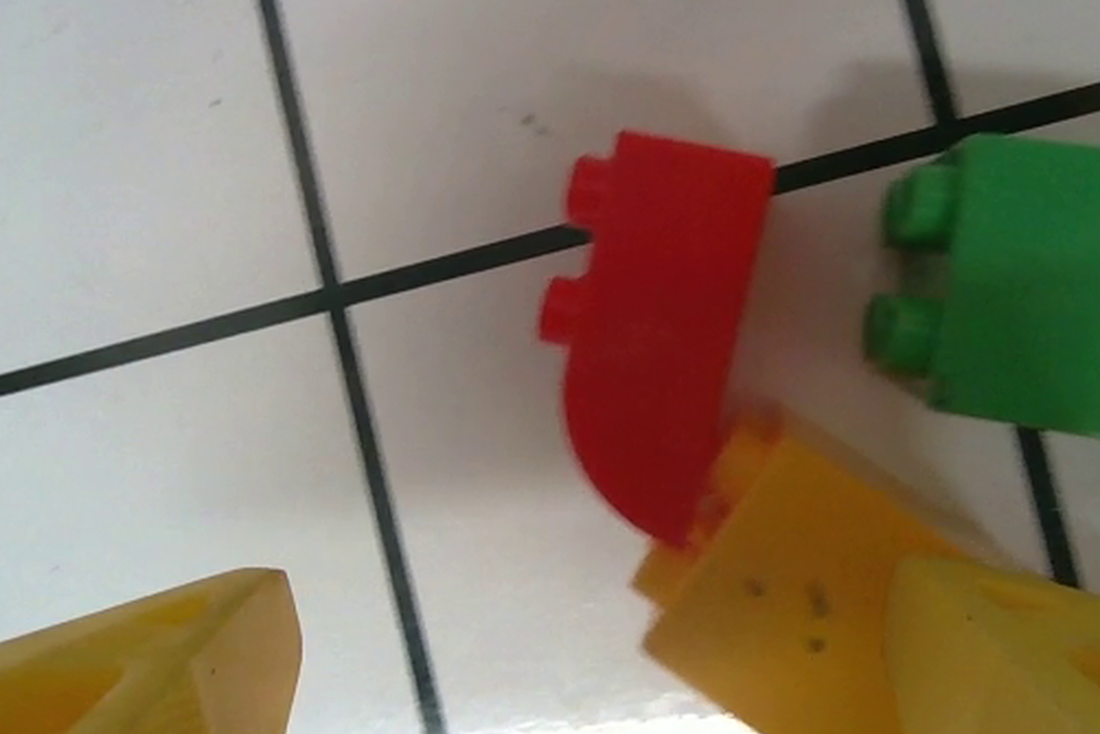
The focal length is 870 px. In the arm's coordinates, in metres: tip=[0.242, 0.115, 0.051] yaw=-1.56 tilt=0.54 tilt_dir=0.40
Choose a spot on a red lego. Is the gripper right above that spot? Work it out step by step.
Red lego: pixel (656, 327)
Going straight down, the gripper lands at: (644, 519)
Error right in the picture ≈ 0.006 m
Error up in the picture ≈ 0.030 m
Picture right, in the arm's axes = (cos(yaw), sin(yaw)) = (cos(-1.56), sin(-1.56)) = (0.011, -1.000)
Picture up, in the arm's axes = (-sin(yaw), cos(yaw)) = (1.000, 0.011)
Move = error right * picture right + error up * picture up = 0.006 * (0.011, -1.000) + 0.030 * (1.000, 0.011) = (0.030, -0.006) m
Target = tip + move = (0.242, 0.115) + (0.030, -0.006) = (0.272, 0.109) m
Distance to move = sqrt(0.030^2 + (-0.006)^2) = 0.031 m
Lined up (within 0.02 m)? 0.031 >= 0.02, so no
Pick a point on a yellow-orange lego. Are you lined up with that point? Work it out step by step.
Yellow-orange lego: pixel (798, 599)
Going straight down, the gripper lands at: (644, 519)
Error right in the picture ≈ 0.022 m
Error up in the picture ≈ -0.001 m
Picture right, in the arm's axes = (cos(yaw), sin(yaw)) = (cos(-1.56), sin(-1.56)) = (0.011, -1.000)
Picture up, in the arm's axes = (-sin(yaw), cos(yaw)) = (1.000, 0.011)
Move = error right * picture right + error up * picture up = 0.022 * (0.011, -1.000) + (-0.001) * (1.000, 0.011) = (-0.001, -0.022) m
Target = tip + move = (0.242, 0.115) + (-0.001, -0.022) = (0.241, 0.093) m
Distance to move = sqrt((-0.001)^2 + (-0.022)^2) = 0.022 m
Lined up (within 0.02 m)? 0.022 >= 0.02, so no
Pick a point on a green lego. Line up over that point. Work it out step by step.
Green lego: pixel (1085, 290)
Going straight down, the gripper lands at: (644, 519)
Error right in the picture ≈ 0.053 m
Error up in the picture ≈ 0.033 m
Picture right, in the arm's axes = (cos(yaw), sin(yaw)) = (cos(-1.56), sin(-1.56)) = (0.011, -1.000)
Picture up, in the arm's axes = (-sin(yaw), cos(yaw)) = (1.000, 0.011)
Move = error right * picture right + error up * picture up = 0.053 * (0.011, -1.000) + 0.033 * (1.000, 0.011) = (0.034, -0.053) m
Target = tip + move = (0.242, 0.115) + (0.034, -0.053) = (0.276, 0.062) m
Distance to move = sqrt(0.034^2 + (-0.053)^2) = 0.063 m
Lined up before the move (within 0.02 m)? 0.063 >= 0.02, so no
